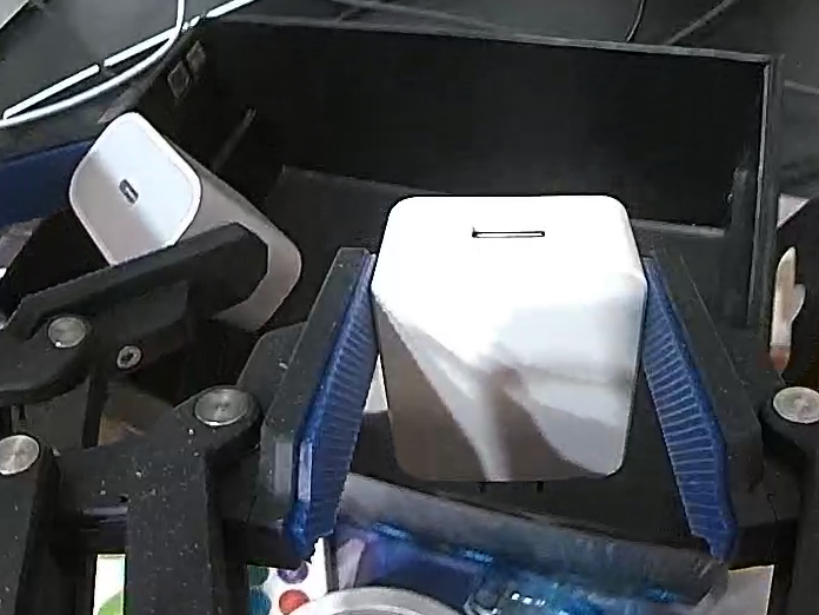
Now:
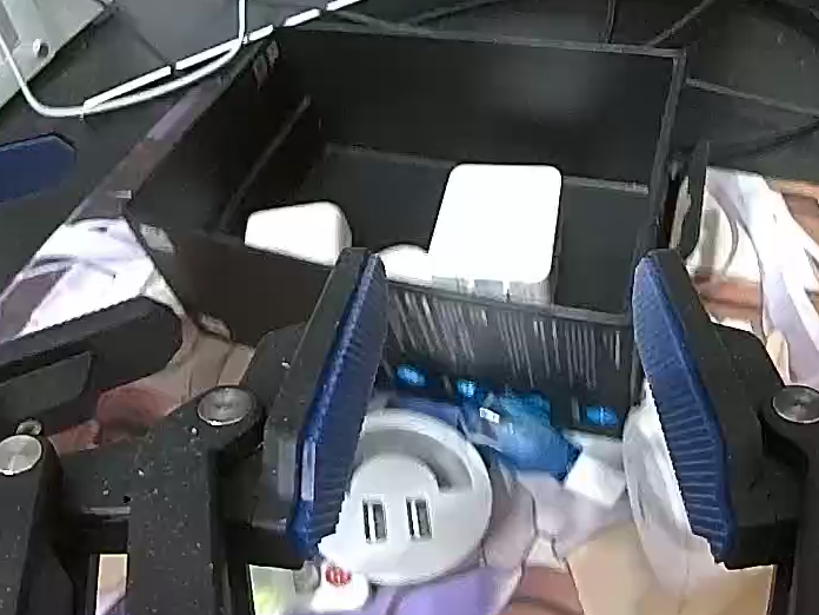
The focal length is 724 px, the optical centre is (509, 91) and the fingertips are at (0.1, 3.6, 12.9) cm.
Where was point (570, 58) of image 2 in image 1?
[628, 61]
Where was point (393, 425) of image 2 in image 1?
[376, 611]
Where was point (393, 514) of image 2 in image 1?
out of view
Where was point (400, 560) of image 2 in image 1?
out of view
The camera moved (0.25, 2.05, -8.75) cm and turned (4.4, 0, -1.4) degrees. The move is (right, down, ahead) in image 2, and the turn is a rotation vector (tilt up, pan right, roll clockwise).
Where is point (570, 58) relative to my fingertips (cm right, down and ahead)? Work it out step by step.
Same point in image 1: (628, 61)
Lens distortion: small
With the camera's turn undone = (628, 61) rotated by (-4.4, 0, 1.4) degrees = (628, 120)
Shift in y = 120 - 58 = 62 px
Pixels from centre = 120 - 91 = 29 px
Depth = (focal length * move down - pixels from centre * move ahead) / shift = (724 * 2.05 - 29 * (-8.75)) / 62 = (1484.2 - (-253.75)) / 62 = 1737.95 / 62 = 28.0 cm
Right of the camera = (x - centre x) * depth / focal length = (570 - 509) * 28.0 / 724 = 2.4 cm
Down from the camera = (y - centre y) * depth / focal length = (58 - 91) * 28.0 / 724 = -1.3 cm
From the fingertips = (right, down, depth) - fingertips = (2.4, -1.3, 28.0) - (0.1, 3.6, 12.9) = (2.3, -4.9, 15.1) cm
Would closing now pinch that exact spot? no
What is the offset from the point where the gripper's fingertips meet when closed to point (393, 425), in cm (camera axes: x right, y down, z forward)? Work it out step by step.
Same point in image 1: (376, 611)
Lens distortion: too large to triangulate
Depth ~ 20.8 cm
Right of the camera ~ -3.6 cm
Down from the camera ~ 10.5 cm
From the fingertips = (right, down, depth) - fingertips = (-3.6, 10.5, 20.8) - (0.1, 3.6, 12.9) = (-3.7, 6.9, 7.9) cm
Would closing now pinch that exact spot? no
